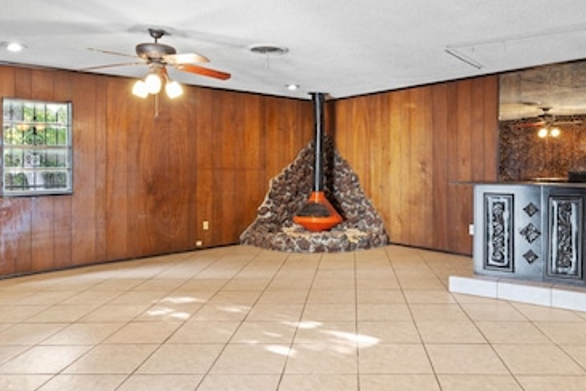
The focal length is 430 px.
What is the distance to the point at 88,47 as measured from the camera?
448cm

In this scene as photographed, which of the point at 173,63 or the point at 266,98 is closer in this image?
the point at 173,63

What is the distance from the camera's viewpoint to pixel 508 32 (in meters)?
3.57

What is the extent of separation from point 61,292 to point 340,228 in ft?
13.1

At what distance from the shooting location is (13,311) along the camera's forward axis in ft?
13.5

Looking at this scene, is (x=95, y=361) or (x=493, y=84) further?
(x=493, y=84)

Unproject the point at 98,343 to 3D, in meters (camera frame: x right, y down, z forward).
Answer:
(-1.35, 1.03, 3.31)

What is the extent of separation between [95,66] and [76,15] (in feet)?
6.31

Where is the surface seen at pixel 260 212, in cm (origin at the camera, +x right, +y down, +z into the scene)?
(-49, 25, 722)

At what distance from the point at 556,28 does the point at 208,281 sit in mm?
4234

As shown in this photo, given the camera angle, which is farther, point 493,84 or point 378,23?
point 493,84

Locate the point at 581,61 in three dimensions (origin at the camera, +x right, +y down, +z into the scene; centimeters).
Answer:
(322, -149, 437)

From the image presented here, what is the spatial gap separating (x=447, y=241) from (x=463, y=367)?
360cm

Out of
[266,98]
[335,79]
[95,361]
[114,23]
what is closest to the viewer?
[95,361]

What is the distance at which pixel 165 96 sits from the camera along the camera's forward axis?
6159 millimetres

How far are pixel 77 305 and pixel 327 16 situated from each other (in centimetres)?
338

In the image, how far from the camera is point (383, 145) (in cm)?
679

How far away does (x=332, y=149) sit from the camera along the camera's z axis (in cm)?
756

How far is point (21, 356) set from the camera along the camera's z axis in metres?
3.15

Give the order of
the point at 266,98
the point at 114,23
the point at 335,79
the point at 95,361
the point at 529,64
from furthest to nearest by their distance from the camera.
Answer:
the point at 266,98 > the point at 335,79 > the point at 529,64 > the point at 114,23 > the point at 95,361

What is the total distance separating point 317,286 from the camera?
15.1 ft

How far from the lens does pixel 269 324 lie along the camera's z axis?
11.6ft

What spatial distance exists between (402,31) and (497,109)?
2.33m
